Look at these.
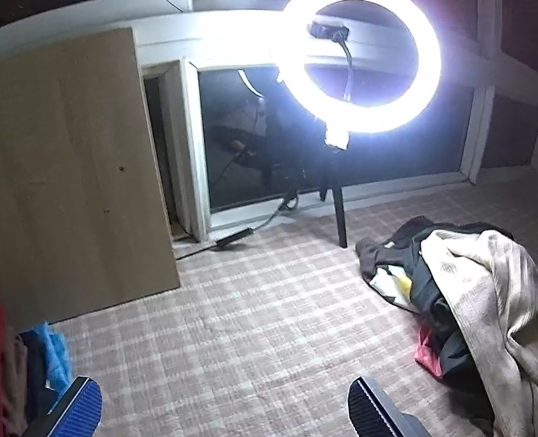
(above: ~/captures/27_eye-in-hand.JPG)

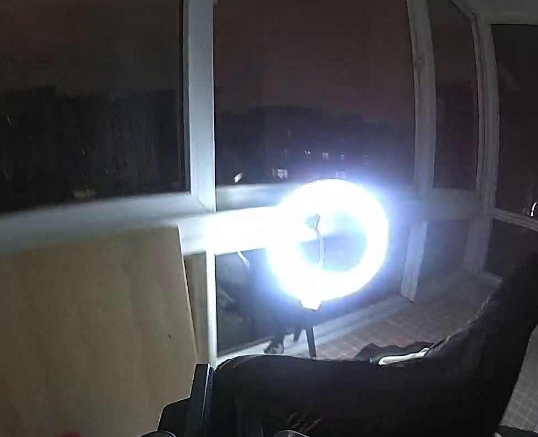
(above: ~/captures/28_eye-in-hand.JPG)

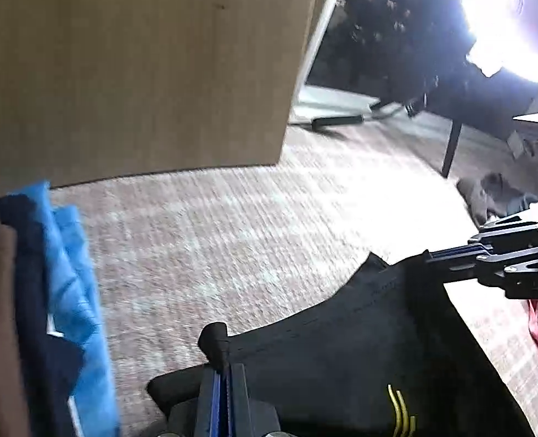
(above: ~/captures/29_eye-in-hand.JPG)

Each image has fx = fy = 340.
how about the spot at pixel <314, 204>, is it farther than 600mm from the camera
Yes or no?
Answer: no
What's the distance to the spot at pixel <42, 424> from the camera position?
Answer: ~84mm
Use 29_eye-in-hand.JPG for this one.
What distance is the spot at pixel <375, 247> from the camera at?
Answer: ~305mm
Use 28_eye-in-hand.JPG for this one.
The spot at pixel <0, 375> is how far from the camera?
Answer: ~389mm
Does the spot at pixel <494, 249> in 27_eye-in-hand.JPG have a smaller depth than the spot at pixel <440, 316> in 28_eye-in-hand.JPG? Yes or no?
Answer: yes
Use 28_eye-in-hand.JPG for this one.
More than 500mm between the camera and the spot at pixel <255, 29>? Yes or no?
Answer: yes
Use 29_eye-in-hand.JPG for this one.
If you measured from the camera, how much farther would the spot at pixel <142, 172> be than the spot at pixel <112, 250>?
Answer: ~49mm
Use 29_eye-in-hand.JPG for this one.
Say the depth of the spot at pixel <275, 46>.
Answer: ~249mm
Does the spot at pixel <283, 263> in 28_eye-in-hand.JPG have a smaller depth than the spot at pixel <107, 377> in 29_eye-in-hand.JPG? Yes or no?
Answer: no
